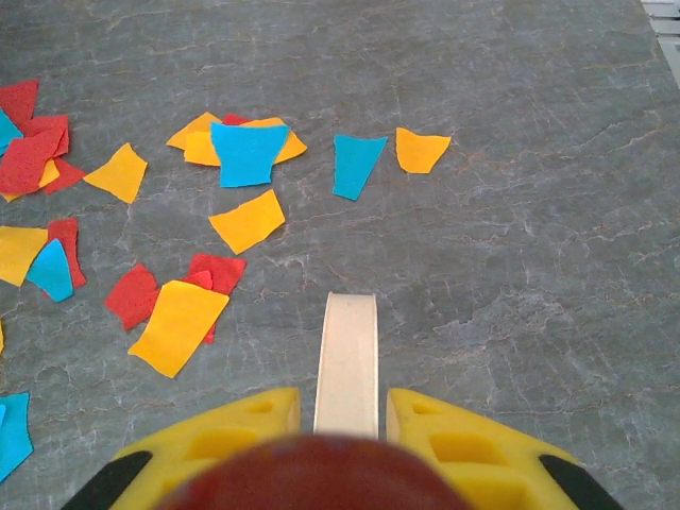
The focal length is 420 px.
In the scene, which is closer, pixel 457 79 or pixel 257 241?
pixel 257 241

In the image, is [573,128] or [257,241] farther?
[573,128]

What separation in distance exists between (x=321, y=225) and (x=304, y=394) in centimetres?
13.1

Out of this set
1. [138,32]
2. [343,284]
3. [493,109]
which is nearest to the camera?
[343,284]

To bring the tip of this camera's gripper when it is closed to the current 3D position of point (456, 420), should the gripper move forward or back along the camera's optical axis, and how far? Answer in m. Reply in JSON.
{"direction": "back", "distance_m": 0.017}

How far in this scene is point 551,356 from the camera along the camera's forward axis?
0.286m

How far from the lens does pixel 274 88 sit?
411 millimetres

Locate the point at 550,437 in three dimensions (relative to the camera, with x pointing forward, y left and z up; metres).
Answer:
(0.263, -0.132, -0.119)

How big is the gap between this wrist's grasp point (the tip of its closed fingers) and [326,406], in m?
0.055

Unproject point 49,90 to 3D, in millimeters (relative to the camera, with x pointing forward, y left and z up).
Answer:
(417, 299, 163)

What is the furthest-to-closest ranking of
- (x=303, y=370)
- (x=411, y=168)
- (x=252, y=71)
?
(x=252, y=71) → (x=411, y=168) → (x=303, y=370)

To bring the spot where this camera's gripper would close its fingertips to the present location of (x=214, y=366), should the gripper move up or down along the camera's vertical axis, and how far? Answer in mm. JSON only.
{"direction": "down", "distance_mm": 45}

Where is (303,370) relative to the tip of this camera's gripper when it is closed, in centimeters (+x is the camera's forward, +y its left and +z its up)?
(19.3, 2.9, -4.7)

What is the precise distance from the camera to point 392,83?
1.345 ft

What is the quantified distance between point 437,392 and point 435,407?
210 mm

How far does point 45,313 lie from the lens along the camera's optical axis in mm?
309

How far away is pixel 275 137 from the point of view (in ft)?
1.221

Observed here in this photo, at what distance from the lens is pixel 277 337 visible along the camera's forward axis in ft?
0.973

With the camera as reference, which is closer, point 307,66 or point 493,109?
point 493,109

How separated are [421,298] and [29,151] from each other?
37.3 centimetres

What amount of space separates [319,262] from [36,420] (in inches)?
8.59

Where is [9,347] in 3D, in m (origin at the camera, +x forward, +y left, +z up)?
(0.298, 0.243, -0.070)

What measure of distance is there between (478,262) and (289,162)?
182mm

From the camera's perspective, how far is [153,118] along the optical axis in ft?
1.299

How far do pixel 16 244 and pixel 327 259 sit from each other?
0.837ft

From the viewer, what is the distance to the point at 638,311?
11.76 inches

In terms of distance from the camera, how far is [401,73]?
0.416 metres
